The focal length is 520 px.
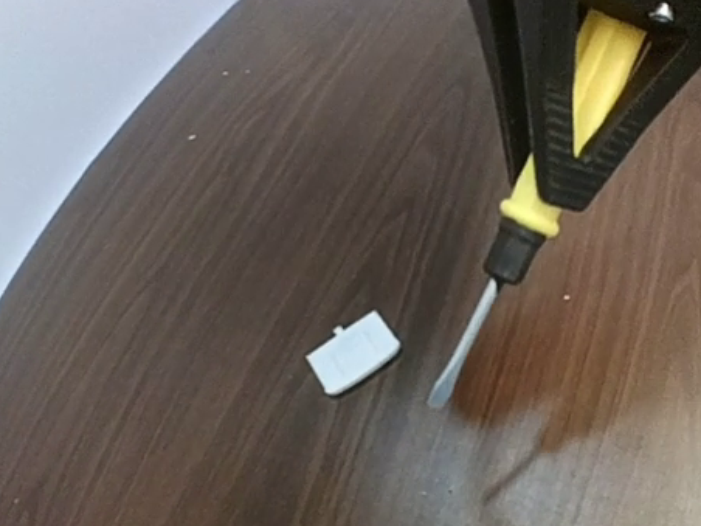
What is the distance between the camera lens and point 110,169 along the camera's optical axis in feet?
1.791

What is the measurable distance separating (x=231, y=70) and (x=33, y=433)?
437 millimetres

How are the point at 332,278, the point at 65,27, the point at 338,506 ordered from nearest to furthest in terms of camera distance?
the point at 338,506
the point at 332,278
the point at 65,27

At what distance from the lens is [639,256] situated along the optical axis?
269 millimetres

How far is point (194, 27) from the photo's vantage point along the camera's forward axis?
2.303 ft

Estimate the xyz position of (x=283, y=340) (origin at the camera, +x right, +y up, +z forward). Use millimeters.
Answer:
(-42, -48, 322)

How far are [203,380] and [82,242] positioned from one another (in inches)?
9.99

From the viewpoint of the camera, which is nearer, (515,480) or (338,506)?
(515,480)

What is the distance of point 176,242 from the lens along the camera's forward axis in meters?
0.420

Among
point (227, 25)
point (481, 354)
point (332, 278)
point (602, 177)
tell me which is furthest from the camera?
point (227, 25)

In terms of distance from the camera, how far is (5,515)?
1.052ft

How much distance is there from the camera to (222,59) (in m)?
0.607

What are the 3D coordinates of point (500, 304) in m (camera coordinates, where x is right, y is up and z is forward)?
(0.084, -0.023, 0.284)

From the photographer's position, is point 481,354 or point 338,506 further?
point 481,354

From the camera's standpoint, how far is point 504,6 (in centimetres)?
14.0

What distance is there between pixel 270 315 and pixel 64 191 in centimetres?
40.1

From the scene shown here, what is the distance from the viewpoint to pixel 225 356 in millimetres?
331

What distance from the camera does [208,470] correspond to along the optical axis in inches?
11.21

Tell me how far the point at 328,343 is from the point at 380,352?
0.035 m

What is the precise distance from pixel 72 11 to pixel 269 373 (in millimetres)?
538

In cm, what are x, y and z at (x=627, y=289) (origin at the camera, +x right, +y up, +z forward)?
(15.3, -1.2, 26.1)

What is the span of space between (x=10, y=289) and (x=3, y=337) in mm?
70

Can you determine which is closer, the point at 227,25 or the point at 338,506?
the point at 338,506
